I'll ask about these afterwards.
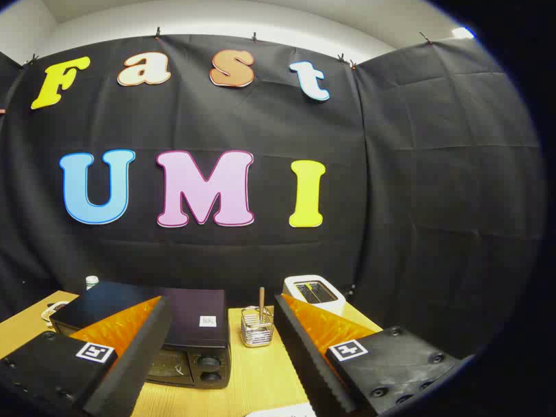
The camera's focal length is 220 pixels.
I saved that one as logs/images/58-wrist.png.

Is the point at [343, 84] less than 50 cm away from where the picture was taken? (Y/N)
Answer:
N
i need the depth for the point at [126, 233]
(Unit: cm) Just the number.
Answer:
69.0
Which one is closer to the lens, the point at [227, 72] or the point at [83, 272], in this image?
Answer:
point at [83, 272]
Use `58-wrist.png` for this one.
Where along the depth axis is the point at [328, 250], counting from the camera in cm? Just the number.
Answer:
102.6
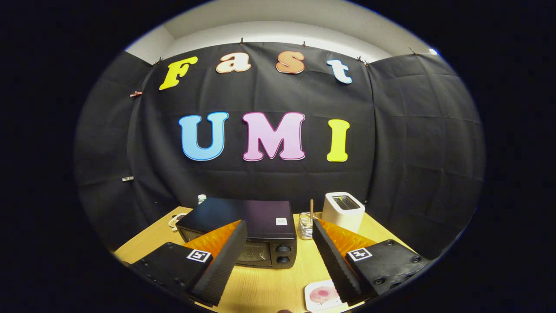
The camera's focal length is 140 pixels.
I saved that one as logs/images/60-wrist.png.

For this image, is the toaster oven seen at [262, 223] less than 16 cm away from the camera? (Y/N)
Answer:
N
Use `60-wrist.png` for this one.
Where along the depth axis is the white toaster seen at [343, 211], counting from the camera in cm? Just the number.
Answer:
44.7
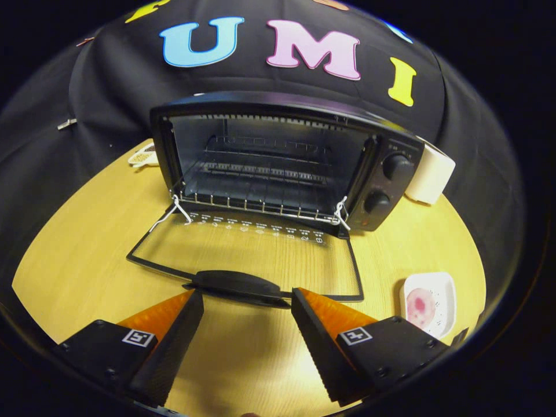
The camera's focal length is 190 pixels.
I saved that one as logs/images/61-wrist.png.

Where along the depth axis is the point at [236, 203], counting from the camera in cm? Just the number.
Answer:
26.6
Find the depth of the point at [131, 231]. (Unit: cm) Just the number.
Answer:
23.4
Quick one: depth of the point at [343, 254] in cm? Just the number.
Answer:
25.8
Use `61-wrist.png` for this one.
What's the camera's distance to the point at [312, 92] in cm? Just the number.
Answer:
59.4
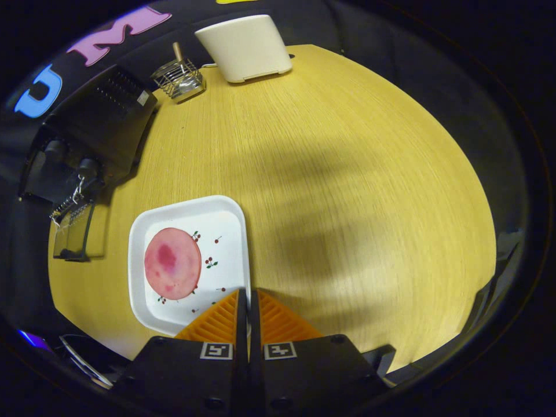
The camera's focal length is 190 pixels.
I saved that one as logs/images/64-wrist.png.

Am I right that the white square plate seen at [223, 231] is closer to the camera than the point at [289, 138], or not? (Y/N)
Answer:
Y
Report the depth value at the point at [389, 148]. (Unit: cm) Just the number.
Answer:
18.2
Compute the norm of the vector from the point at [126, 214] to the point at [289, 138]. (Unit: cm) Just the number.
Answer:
26.5
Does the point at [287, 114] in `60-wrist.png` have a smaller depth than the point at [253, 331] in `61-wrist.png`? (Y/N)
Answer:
N
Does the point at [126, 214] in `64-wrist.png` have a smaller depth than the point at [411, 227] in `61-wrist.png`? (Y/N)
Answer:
Y
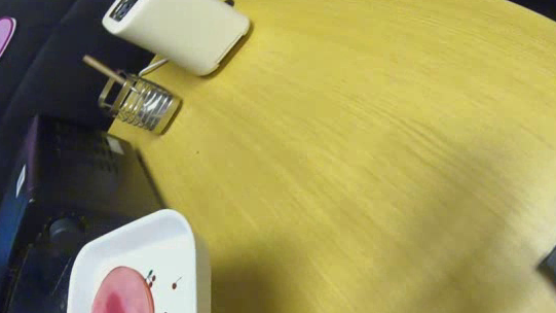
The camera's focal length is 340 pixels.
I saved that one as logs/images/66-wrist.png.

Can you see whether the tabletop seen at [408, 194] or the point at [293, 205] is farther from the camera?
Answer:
point at [293, 205]
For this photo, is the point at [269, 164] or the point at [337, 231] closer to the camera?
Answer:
point at [337, 231]
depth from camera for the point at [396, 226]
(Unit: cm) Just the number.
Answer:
23.4
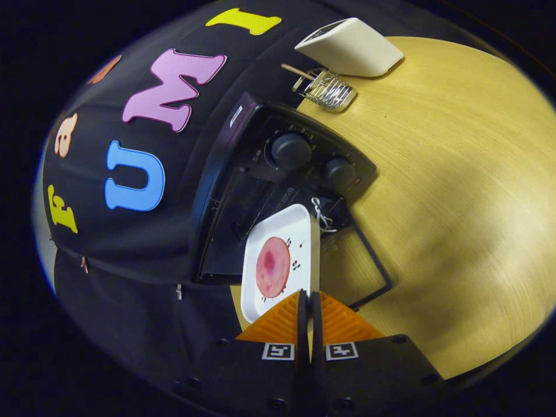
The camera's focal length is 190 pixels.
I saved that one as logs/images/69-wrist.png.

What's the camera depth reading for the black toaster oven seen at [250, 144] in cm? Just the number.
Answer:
15.7
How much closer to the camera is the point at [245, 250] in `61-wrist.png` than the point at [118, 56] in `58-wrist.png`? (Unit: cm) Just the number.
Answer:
36.3
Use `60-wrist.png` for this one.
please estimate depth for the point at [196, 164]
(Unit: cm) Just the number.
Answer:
77.2
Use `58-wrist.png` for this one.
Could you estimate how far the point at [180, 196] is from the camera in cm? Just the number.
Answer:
77.0
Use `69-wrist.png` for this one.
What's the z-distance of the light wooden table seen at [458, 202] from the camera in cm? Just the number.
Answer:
12.7
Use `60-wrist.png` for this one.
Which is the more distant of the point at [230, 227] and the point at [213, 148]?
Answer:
point at [213, 148]
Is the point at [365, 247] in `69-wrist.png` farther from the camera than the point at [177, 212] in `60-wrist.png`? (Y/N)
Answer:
N
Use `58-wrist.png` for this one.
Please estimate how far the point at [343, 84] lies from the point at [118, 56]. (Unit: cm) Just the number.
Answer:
121.0
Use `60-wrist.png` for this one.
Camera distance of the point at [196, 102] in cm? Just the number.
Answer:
71.9
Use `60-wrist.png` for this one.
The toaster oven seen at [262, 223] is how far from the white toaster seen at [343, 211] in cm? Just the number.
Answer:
29.1
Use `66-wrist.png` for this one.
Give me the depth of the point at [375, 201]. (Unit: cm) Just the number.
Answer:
25.3
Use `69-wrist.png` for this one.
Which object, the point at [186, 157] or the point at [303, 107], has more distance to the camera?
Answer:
point at [186, 157]
